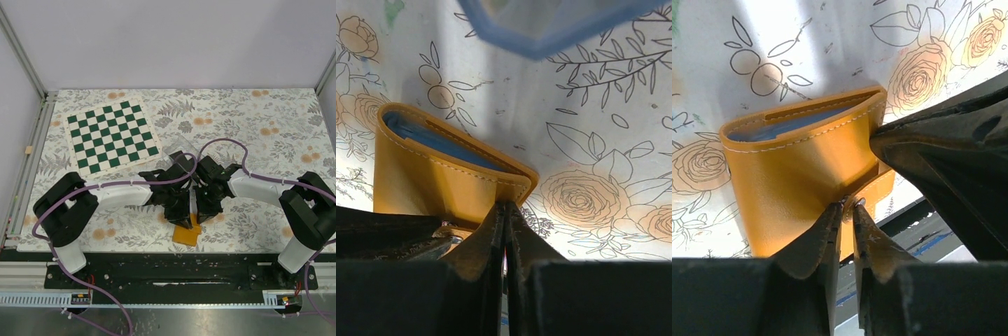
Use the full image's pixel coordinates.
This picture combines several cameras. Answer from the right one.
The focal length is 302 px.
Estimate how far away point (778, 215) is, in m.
0.129
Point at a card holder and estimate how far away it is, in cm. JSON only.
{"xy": [798, 168], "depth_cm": 11.7}
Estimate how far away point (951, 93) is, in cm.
17.0
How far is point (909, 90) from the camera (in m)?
0.150
